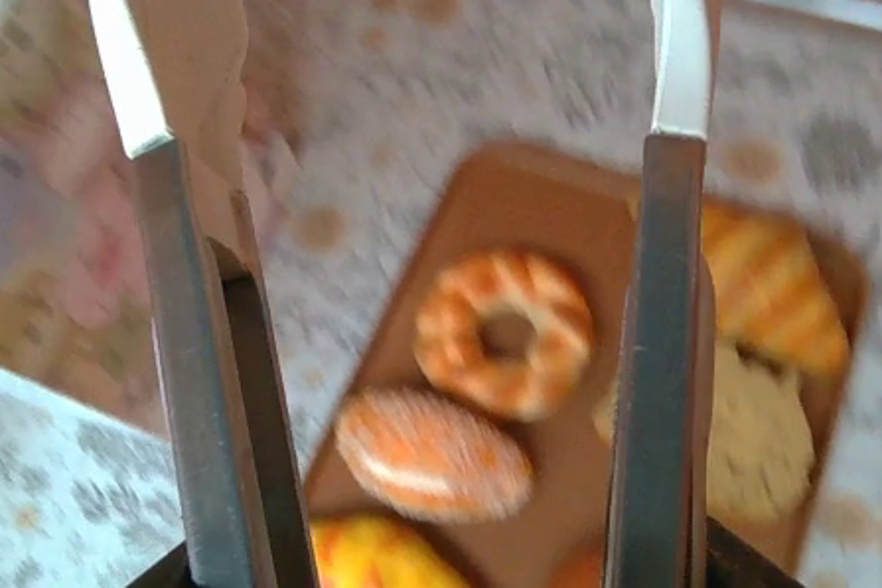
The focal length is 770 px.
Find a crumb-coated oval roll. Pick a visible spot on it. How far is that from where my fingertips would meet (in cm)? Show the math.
Where the fingertips would meet: pixel (455, 556), depth ~ 9.6 cm
Crumb-coated oval roll: pixel (433, 460), depth ~ 40.2 cm
Ahead = object depth - fingertip depth = 40.2 - 9.6 = 30.6 cm
Right of the fingertips ~ -0.5 cm
Down from the fingertips ~ 5.2 cm
Total distance = sqrt(ahead**2 + right**2 + down**2) = sqrt(30.6**2 + (-0.5)**2 + 5.2**2) = 31.0 cm
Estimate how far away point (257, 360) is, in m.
0.092
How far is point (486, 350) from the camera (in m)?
0.471
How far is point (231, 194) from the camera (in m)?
0.097
